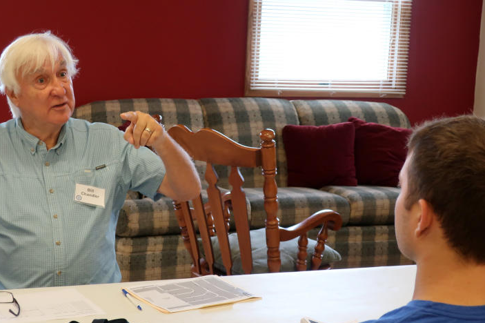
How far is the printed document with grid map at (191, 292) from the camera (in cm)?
171.9
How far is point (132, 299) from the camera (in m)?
1.670
